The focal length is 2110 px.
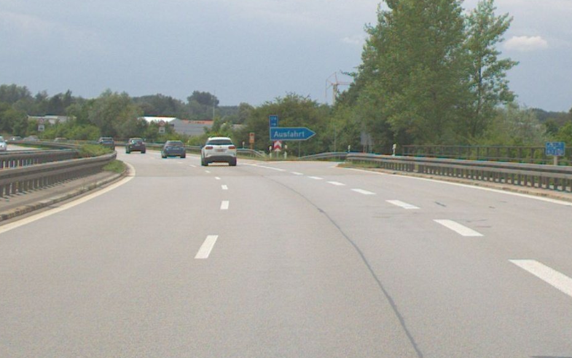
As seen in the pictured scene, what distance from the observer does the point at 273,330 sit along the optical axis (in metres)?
16.5

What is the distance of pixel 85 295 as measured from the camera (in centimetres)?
1985

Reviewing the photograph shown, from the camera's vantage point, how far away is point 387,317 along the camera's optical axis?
17429 mm

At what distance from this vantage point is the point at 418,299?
19.5m

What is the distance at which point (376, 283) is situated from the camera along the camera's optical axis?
21.5 meters

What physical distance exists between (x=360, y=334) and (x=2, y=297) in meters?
4.99

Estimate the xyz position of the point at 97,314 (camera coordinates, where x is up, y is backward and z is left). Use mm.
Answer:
(-1139, -17971, 1606)

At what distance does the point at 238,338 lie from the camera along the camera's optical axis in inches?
626

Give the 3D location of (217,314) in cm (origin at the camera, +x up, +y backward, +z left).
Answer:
(-114, -1798, 58)

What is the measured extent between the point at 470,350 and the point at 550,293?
5364 mm

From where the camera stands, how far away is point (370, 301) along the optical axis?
1905 cm

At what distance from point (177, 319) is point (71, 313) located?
45.4 inches

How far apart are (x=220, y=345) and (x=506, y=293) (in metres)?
5.50

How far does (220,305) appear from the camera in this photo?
744 inches

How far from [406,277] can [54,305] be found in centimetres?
504

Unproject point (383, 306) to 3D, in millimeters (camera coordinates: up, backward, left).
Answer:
(-1125, -18668, -862)

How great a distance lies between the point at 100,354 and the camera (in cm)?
1474

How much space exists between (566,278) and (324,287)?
2779mm
